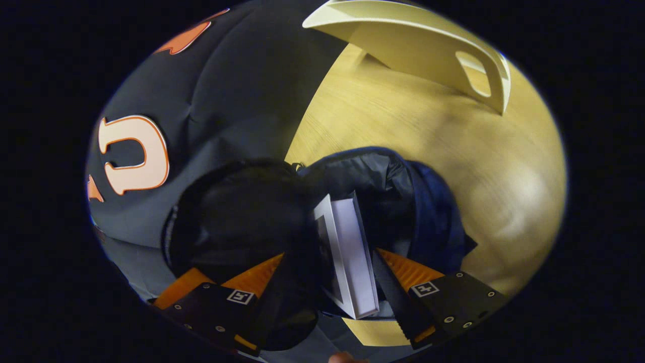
Of pixel column 438, row 154 and pixel column 253, row 108, the more remote from the camera is pixel column 253, row 108.
Of pixel column 269, row 97 and pixel column 281, row 67, the more remote from the camera is pixel column 269, row 97.
Of pixel column 308, row 130 and pixel column 377, row 129, the more remote from the camera is pixel column 308, row 130.
Pixel column 224, row 149 appears at a camera distance of 36.0 cm.
The distance of pixel column 269, row 97 from pixel column 377, row 129 is about 26.9 cm.
